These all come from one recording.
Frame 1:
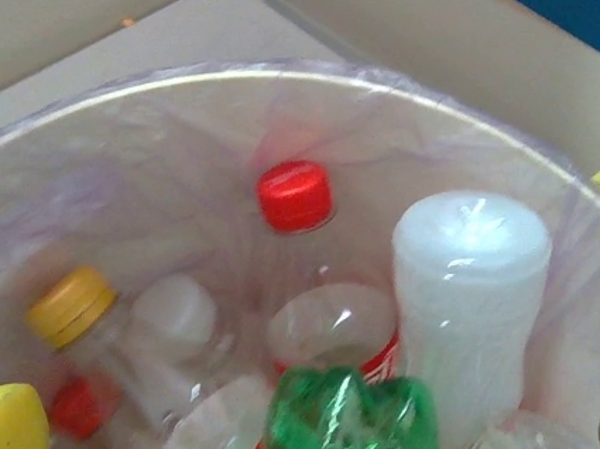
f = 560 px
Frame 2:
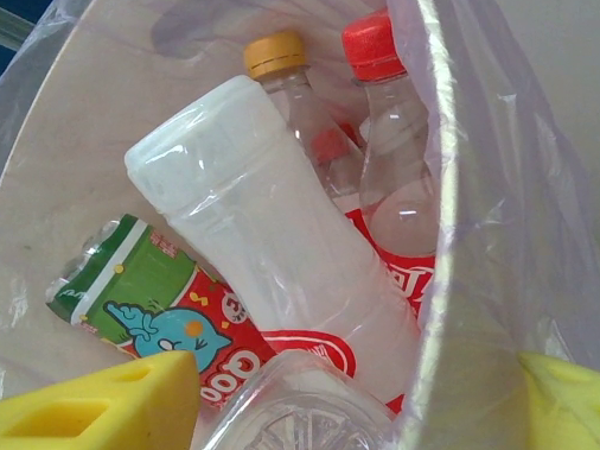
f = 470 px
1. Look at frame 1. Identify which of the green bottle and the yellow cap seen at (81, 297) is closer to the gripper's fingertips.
The green bottle.
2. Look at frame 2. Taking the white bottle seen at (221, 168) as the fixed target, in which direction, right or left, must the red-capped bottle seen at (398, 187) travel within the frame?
Left.
